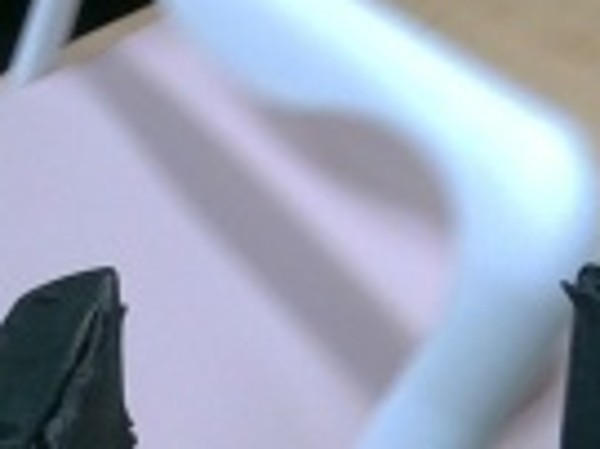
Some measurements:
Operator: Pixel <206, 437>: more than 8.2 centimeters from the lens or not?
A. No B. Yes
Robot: B.
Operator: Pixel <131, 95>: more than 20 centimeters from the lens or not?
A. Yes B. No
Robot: A.
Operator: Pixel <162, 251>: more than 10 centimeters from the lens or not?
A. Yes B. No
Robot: A.
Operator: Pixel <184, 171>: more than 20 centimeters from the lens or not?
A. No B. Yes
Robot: B.
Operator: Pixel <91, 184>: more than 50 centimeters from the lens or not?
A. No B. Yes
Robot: A.
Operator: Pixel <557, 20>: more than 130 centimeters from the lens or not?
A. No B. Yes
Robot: A.
